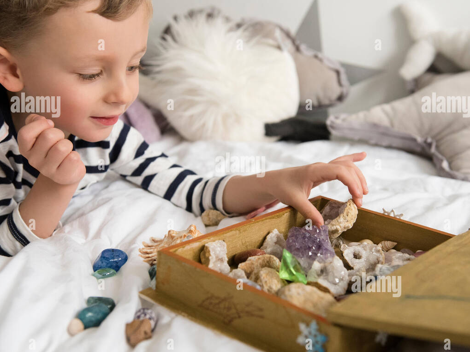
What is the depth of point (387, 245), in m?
0.734
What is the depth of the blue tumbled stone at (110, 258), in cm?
71.1
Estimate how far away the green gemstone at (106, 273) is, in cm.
68.5
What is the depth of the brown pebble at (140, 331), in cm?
54.7
